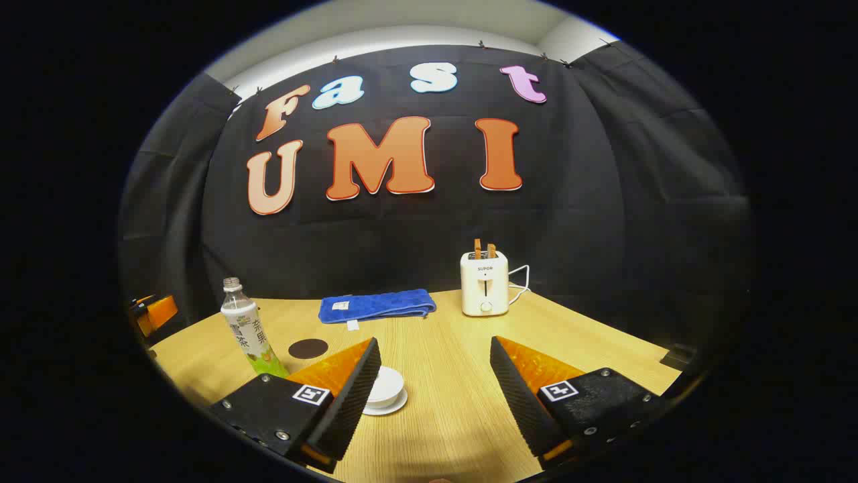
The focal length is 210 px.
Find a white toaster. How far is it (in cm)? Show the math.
Position in the image: (486, 270)
Edges: (461, 283), (508, 283)
Apparent size = 508 - 461 = 47 px
Real size ≈ 12.1 cm
Distance from the camera = focal length · real size / apparent size = 210 · 12.1 / 47 = 54.1 cm
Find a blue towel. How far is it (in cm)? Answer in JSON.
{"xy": [397, 304], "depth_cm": 61.0}
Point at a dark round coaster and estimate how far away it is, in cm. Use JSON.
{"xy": [308, 347], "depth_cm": 37.9}
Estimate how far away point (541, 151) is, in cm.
68.8
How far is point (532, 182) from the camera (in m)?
0.714
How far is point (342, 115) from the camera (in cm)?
63.2
